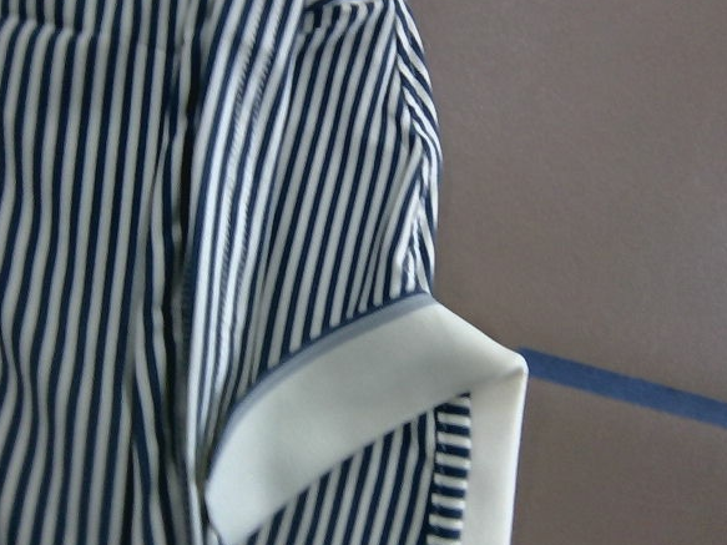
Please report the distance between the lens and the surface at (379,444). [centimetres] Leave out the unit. 19.5
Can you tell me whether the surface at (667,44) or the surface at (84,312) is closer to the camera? surface at (84,312)
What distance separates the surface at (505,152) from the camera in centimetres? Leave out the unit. 22.3
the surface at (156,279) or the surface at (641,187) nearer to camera surface at (156,279)
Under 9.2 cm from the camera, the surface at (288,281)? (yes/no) No
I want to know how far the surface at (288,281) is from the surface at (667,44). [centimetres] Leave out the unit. 19.2
